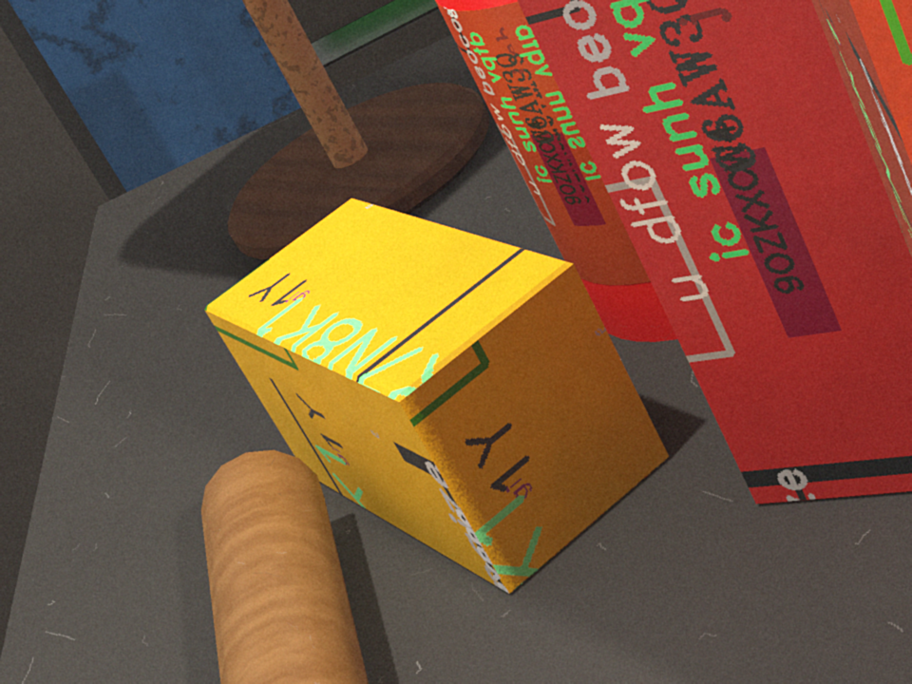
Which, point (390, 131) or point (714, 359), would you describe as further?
point (390, 131)

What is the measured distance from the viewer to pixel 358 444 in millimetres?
347

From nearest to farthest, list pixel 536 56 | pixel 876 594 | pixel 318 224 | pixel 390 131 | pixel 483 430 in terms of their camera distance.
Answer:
pixel 876 594 < pixel 483 430 < pixel 536 56 < pixel 318 224 < pixel 390 131

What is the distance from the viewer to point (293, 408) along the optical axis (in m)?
0.371

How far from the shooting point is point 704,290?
29.3 centimetres

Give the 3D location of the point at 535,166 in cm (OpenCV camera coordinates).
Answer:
(1.6, -3.5, 36.7)

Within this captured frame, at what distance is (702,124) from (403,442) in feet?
0.275

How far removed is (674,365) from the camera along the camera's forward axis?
369 millimetres

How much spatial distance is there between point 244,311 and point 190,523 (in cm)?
6.2

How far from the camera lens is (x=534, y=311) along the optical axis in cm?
32.0

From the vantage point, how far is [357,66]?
1.830 meters

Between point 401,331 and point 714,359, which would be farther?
point 401,331

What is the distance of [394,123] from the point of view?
52.6cm

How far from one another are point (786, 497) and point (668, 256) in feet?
0.170

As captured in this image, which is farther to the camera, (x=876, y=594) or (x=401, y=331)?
(x=401, y=331)

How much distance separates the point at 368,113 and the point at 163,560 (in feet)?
0.625

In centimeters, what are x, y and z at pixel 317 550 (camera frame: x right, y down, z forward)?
(-2.5, 3.8, 33.4)

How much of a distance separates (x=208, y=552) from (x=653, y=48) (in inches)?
5.47

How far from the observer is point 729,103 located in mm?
270

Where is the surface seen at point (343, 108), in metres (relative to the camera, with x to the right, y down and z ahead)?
(-0.032, -0.065, 0.511)

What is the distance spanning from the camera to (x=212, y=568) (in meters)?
0.342

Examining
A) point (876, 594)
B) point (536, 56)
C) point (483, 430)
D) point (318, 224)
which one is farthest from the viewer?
point (318, 224)

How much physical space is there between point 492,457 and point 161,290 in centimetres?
22.5
